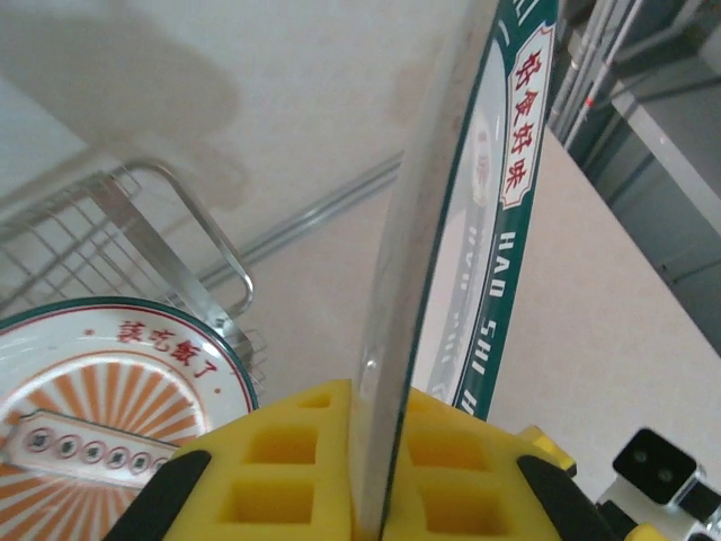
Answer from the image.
### how far away is the spot at (240, 224) from the camera in this shot
A. 111.7 centimetres
B. 78.6 centimetres
C. 225.6 centimetres
D. 158.8 centimetres
B.

### how far away is the spot at (106, 434) from the camera in this shot
A. 41.3 centimetres
B. 22.9 centimetres
B.

### how far away is the spot at (230, 42) from the camera in this shot
A. 43.5 centimetres
B. 92.4 centimetres
A.

### how far away is the spot at (60, 88) from the camera in this shot
A. 39.9 centimetres
B. 81.6 centimetres
A.

### how far away is the spot at (712, 166) from the camera in this shot
A. 271.5 centimetres
B. 182.5 centimetres
C. 403.9 centimetres
A.

### how far away is the spot at (109, 81) from the camera in this shot
A. 41.5 centimetres
B. 63.9 centimetres
A.

